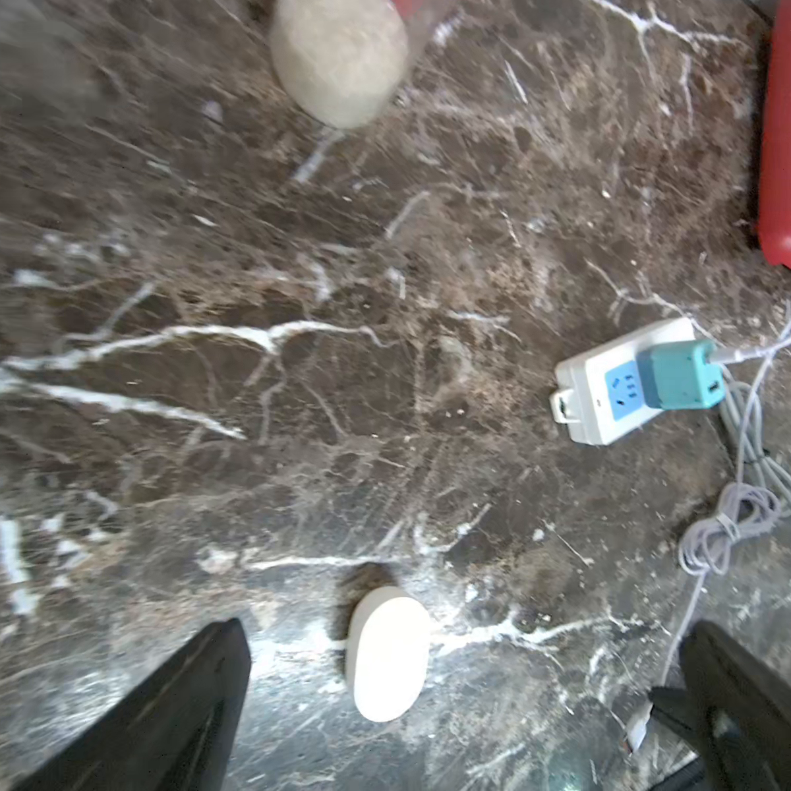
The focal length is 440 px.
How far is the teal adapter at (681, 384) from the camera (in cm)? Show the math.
Actual size ~ 4.3 cm
Opposite edges: (676, 342), (684, 409)
Size in pixels = sqrt((684 - 676)**2 + (409 - 342)**2) = 67 px
Distance from the camera = focal length * actual size / size in pixels = 440 * 4.3 / 67 = 28.2 cm
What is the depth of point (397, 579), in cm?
26.0
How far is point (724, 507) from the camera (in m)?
0.43
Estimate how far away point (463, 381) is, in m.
0.28
